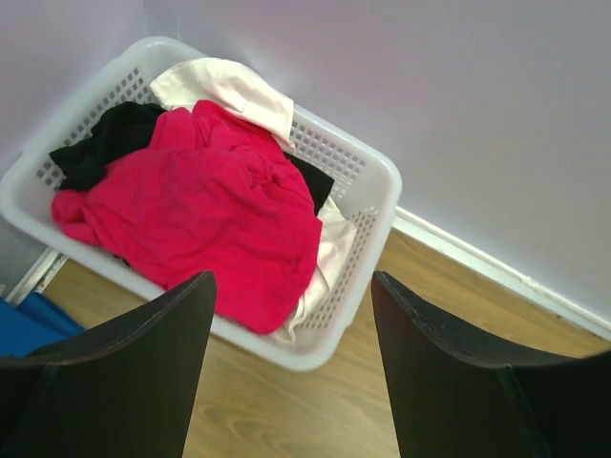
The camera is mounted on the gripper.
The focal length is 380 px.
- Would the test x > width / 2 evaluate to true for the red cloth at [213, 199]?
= no
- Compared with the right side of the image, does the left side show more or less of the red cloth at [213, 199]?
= more
